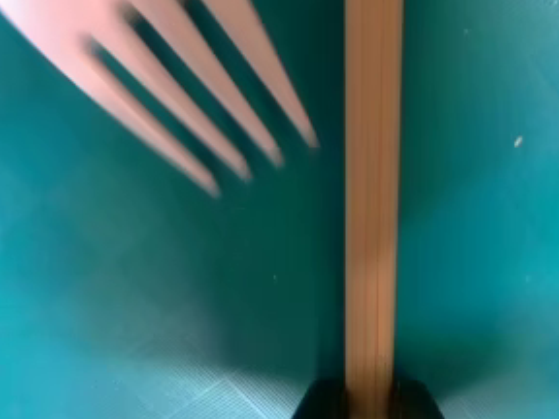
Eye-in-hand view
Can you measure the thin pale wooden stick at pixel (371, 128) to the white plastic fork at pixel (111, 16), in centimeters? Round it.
~4 centimeters
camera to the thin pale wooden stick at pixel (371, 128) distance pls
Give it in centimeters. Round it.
~8 centimeters
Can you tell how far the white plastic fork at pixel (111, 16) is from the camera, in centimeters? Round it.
~8 centimeters
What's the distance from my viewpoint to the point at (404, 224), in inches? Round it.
~3 inches
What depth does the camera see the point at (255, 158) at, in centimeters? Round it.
~9 centimeters
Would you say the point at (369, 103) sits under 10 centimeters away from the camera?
yes
